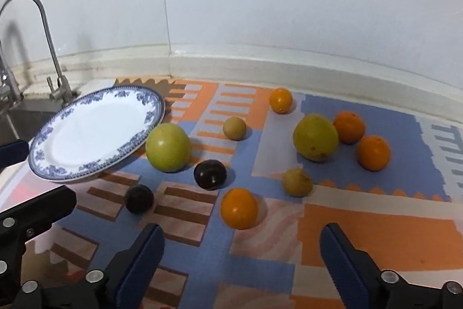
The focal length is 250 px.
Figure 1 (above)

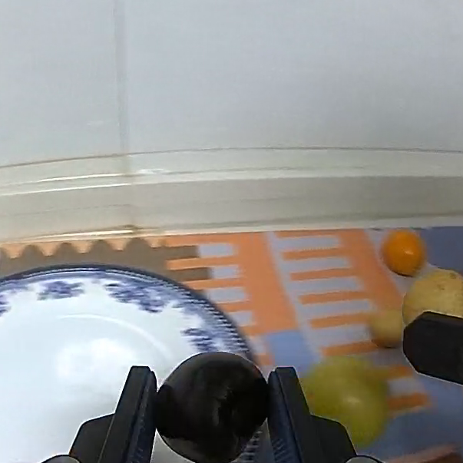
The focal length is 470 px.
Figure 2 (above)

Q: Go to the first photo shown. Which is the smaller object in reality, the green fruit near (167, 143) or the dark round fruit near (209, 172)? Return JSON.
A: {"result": "dark round fruit"}
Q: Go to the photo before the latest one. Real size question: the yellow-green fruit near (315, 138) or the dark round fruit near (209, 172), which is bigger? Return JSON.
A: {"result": "yellow-green fruit"}
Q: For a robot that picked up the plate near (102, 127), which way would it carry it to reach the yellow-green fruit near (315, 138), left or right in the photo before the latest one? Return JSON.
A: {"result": "right"}
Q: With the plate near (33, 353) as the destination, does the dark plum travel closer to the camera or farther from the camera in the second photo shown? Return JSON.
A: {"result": "farther"}
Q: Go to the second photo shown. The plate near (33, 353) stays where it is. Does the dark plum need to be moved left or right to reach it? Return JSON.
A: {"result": "left"}
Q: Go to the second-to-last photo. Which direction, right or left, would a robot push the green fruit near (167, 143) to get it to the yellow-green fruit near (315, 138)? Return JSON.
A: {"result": "right"}
